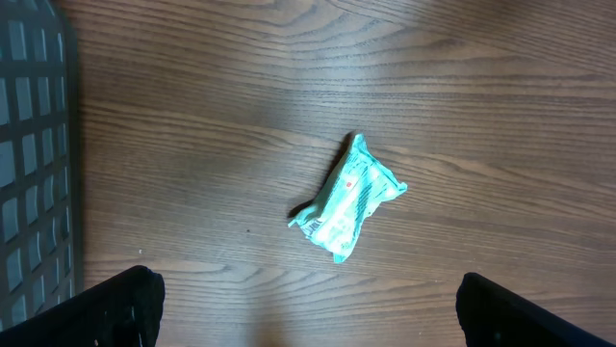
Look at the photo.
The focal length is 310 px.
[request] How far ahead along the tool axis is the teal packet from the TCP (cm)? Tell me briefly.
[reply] 20.5 centimeters forward.
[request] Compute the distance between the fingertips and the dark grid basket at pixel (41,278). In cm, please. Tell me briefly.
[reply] About 25.1 centimeters from the dark grid basket.
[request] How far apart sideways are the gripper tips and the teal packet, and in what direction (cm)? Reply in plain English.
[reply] 5.4 centimeters to the right to line up with the teal packet.
